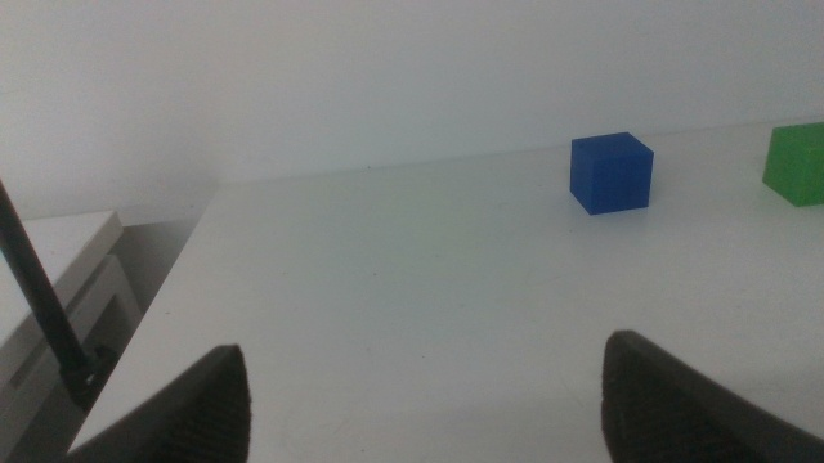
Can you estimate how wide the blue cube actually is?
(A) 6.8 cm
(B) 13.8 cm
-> (A)
